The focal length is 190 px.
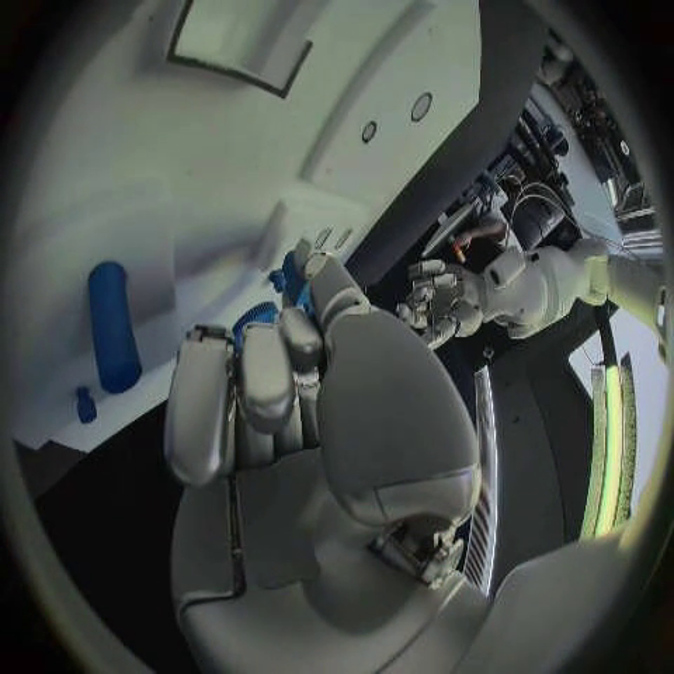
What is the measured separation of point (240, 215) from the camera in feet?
0.289

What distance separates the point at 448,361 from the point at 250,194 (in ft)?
6.632

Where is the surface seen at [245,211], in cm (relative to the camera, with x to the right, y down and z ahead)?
(-4.8, -5.5, 8.8)

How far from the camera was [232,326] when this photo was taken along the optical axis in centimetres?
17.9

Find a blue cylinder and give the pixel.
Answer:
(113, 327)

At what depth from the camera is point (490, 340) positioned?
6.630 feet

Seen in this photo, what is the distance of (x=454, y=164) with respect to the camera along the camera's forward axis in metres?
0.218

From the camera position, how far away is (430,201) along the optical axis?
0.297m

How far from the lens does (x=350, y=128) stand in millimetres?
78

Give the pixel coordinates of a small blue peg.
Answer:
(89, 405)

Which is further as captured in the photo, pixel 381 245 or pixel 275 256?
pixel 381 245

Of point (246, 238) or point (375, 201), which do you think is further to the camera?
point (375, 201)

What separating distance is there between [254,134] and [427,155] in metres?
0.190

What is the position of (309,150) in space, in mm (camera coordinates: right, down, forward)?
(-12, -81, 84)

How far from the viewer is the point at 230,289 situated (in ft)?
0.441

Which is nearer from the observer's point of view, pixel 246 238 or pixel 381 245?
pixel 246 238

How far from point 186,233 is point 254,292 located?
0.318ft

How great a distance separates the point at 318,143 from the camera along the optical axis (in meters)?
0.083

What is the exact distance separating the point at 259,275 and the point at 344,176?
94 millimetres
